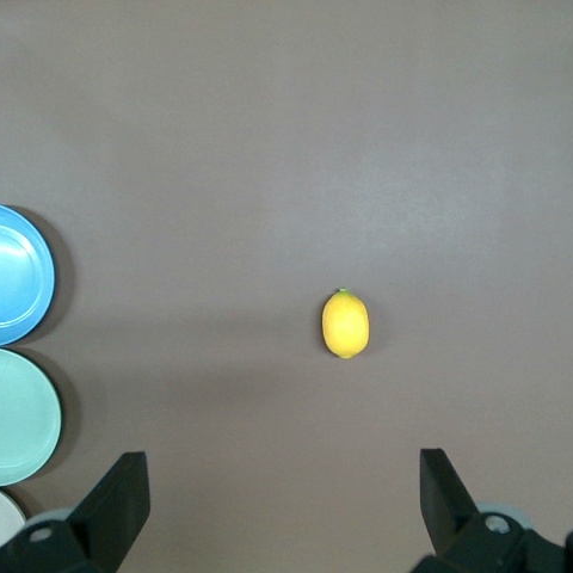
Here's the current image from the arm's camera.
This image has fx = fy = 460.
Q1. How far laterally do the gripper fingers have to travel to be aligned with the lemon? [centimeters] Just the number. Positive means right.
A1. 5.3

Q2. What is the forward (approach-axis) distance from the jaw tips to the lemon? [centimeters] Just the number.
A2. 42.6

